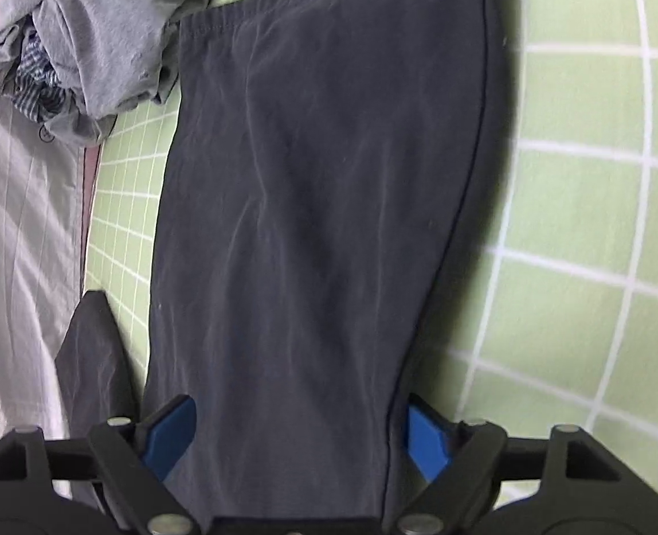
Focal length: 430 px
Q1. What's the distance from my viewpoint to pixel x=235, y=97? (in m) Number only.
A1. 0.251

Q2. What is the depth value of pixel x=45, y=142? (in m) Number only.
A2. 0.501

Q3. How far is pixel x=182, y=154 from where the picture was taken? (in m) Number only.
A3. 0.300

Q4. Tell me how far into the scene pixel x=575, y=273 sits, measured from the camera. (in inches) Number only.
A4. 4.6

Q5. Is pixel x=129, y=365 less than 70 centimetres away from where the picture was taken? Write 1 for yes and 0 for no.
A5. 1

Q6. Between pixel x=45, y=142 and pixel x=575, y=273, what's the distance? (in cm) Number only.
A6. 64.1

